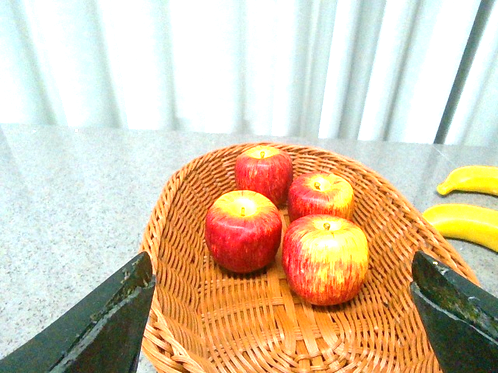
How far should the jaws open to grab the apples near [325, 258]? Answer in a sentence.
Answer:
The real width of the apples near [325, 258] is roughly 0.065 meters.
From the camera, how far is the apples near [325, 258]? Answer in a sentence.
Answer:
From the viewpoint of this photo, the apples near [325, 258] is 0.223 meters away.
